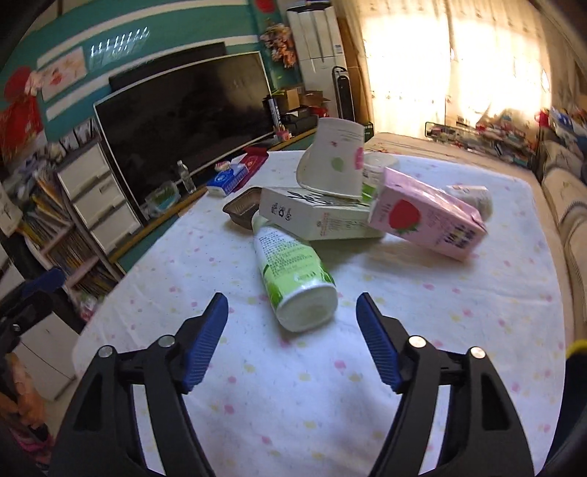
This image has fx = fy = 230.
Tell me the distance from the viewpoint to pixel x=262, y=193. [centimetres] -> 22.9 cm
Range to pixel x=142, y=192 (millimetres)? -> 1284 mm
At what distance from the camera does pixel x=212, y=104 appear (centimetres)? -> 147.6 cm
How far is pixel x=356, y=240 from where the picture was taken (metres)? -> 0.259 m
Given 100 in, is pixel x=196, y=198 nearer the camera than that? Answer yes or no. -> yes
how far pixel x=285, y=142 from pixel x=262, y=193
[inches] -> 68.3 in
